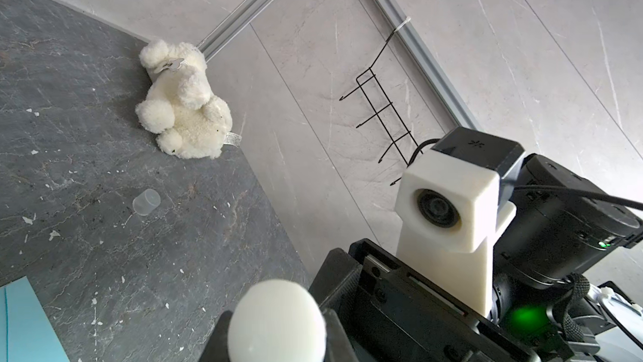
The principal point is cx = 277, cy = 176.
how far is the plush toy from the camera along each axis (x right, y forward, z up)? give three numbers in cm. -> (-14.9, 45.5, 9.0)
